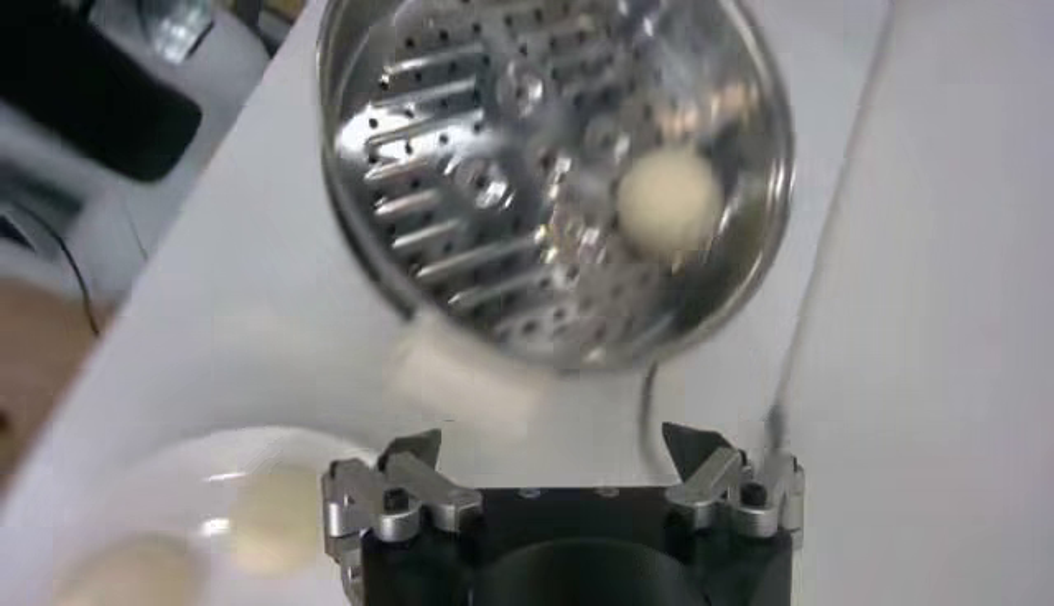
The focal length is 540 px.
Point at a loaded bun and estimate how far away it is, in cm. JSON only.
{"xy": [667, 198], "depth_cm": 36.0}
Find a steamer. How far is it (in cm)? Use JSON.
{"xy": [552, 173], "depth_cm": 37.8}
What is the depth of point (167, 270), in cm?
43.9
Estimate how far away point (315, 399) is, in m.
0.457
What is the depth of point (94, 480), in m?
0.407
